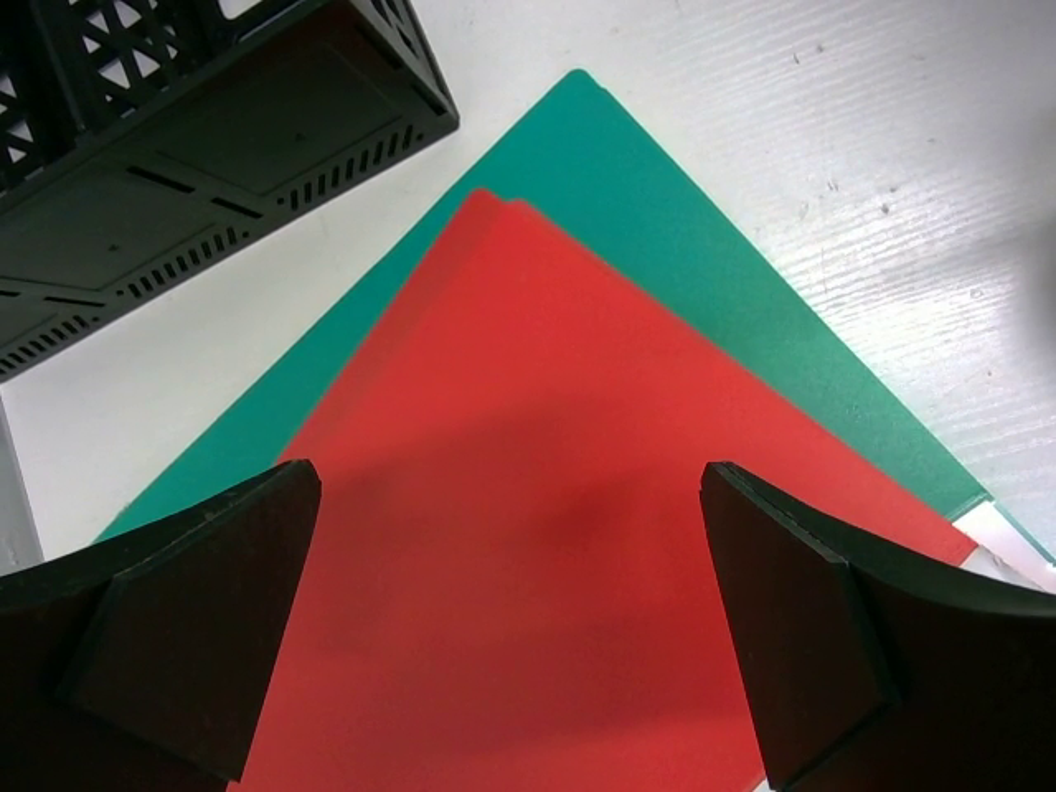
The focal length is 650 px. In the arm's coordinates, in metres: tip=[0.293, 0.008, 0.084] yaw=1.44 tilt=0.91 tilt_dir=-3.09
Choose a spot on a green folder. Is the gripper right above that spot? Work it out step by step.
Green folder: at (578, 157)
Where the gripper would land: (568, 451)
Gap right in the picture ≈ 0.003 m
Gap up in the picture ≈ 0.105 m
Picture right, in the arm's axes = (cos(yaw), sin(yaw)) = (cos(1.44), sin(1.44)) = (0.130, 0.991)
Picture up, in the arm's axes = (-sin(yaw), cos(yaw)) = (-0.991, 0.130)
Move = gap right · picture right + gap up · picture up = 0.003 · (0.130, 0.991) + 0.105 · (-0.991, 0.130) = (-0.104, 0.017) m
Goal = tip + move = (0.293, 0.008) + (-0.104, 0.017) = (0.189, 0.025) m
Length of the move = √((-0.104)² + 0.017²) = 0.105 m
Lined up (within 0.02 m)? 0.105 ≥ 0.02, so no
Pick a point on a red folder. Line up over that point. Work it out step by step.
Red folder: at (507, 622)
Where the gripper would land: (568, 451)
Gap right in the picture ≈ -0.022 m
Gap up in the picture ≈ -0.060 m
Picture right, in the arm's axes = (cos(yaw), sin(yaw)) = (cos(1.44), sin(1.44)) = (0.130, 0.991)
Picture up, in the arm's axes = (-sin(yaw), cos(yaw)) = (-0.991, 0.130)
Move = gap right · picture right + gap up · picture up = -0.022 · (0.130, 0.991) + (-0.060) · (-0.991, 0.130) = (0.057, -0.030) m
Goal = tip + move = (0.293, 0.008) + (0.057, -0.030) = (0.350, -0.022) m
Length of the move = √(0.057² + (-0.030)²) = 0.064 m
Lined up before moving (within 0.02 m)? 0.064 ≥ 0.02, so no
